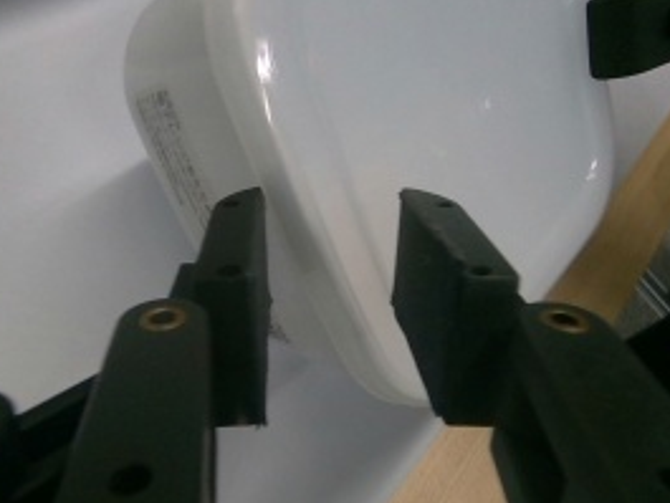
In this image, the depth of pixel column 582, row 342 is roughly 7 centimeters.
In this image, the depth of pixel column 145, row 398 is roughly 6 centimeters.
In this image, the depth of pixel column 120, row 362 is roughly 6 centimeters.
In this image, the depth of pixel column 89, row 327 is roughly 15 centimeters.
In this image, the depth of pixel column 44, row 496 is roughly 6 centimeters.
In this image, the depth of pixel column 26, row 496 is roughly 6 centimeters.
